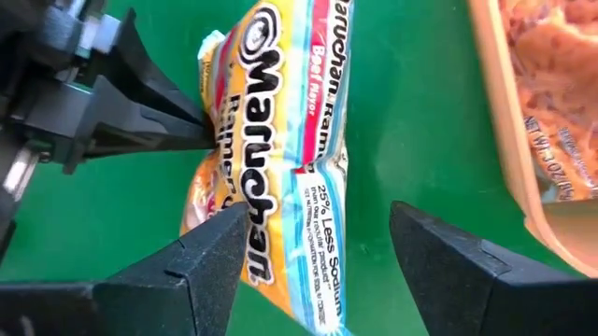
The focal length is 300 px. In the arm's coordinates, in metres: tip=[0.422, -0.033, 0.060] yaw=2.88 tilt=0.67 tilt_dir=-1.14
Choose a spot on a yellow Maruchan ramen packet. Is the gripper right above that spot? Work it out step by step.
Yellow Maruchan ramen packet: pixel (275, 65)
Going straight down, the gripper lands at: (327, 219)
Error right in the image ~ -0.014 m
Error up in the image ~ 0.054 m
Image right, in the arm's axes = (cos(yaw), sin(yaw)) = (cos(2.88), sin(2.88)) = (-0.966, 0.259)
Image up, in the arm's axes = (-sin(yaw), cos(yaw)) = (-0.259, -0.966)
Move = error right * image right + error up * image up = -0.014 * (-0.966, 0.259) + 0.054 * (-0.259, -0.966) = (0.000, -0.056) m
Target = tip + move = (0.422, -0.033) + (0.000, -0.056) = (0.422, -0.089) m
Length of the move = sqrt(0.000**2 + (-0.056)**2) = 0.056 m
Lined up (within 0.02 m)? 0.056 >= 0.02, so no
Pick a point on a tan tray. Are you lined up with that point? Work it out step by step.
Tan tray: pixel (562, 223)
Going straight down, the gripper lands at: (327, 219)
Error right in the image ~ 0.081 m
Error up in the image ~ -0.002 m
Image right, in the arm's axes = (cos(yaw), sin(yaw)) = (cos(2.88), sin(2.88)) = (-0.966, 0.259)
Image up, in the arm's axes = (-sin(yaw), cos(yaw)) = (-0.259, -0.966)
Move = error right * image right + error up * image up = 0.081 * (-0.966, 0.259) + (-0.002) * (-0.259, -0.966) = (-0.078, 0.023) m
Target = tip + move = (0.422, -0.033) + (-0.078, 0.023) = (0.344, -0.010) m
Length of the move = sqrt((-0.078)**2 + 0.023**2) = 0.081 m
Lined up (within 0.02 m)? 0.081 >= 0.02, so no
